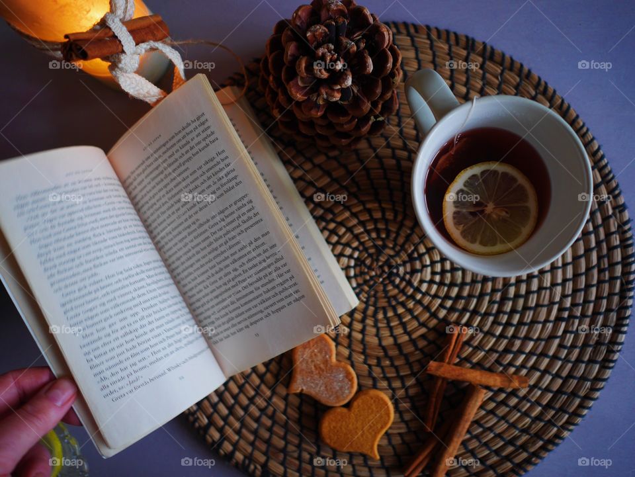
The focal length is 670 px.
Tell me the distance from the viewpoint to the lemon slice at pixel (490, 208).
about 42.6 cm
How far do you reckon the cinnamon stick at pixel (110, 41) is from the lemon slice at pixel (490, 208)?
about 25.7 cm
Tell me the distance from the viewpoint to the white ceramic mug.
about 40.7 cm
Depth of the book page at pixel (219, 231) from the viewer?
about 43.5 cm
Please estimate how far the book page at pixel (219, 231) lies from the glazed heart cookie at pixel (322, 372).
about 12.2 cm
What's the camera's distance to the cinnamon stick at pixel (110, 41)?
about 40.4 cm
